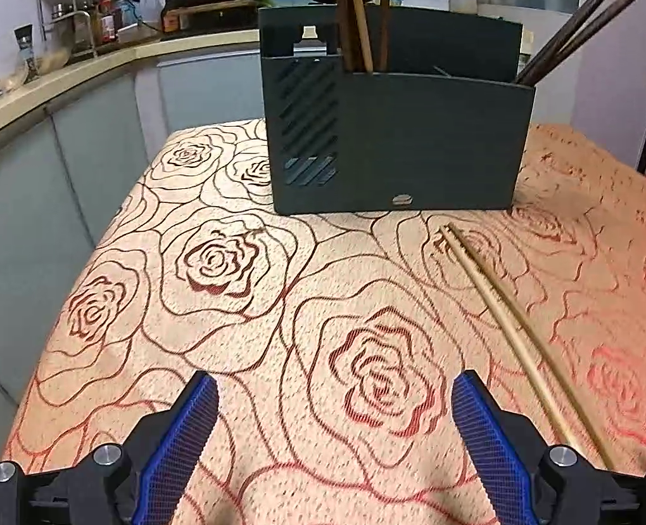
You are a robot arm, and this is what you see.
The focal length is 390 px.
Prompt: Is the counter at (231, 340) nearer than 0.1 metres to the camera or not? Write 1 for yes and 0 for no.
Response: 0

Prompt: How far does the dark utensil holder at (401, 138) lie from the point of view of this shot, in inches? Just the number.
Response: 10.9

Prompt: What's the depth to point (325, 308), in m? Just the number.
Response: 0.228

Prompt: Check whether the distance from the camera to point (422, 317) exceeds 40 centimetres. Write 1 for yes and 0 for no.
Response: 0

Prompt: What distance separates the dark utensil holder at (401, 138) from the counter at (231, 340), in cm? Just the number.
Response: 18.7

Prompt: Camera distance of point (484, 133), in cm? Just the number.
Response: 27.4

